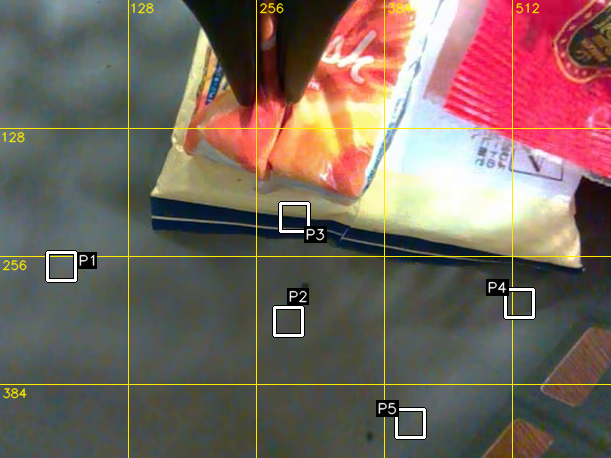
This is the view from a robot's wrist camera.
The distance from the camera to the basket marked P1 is 117 mm.
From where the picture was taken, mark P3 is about 130 mm away.
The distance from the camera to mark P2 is 130 mm.
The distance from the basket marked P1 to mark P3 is 72 mm.
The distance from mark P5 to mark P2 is 50 mm.
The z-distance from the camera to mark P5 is 132 mm.
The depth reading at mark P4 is 142 mm.
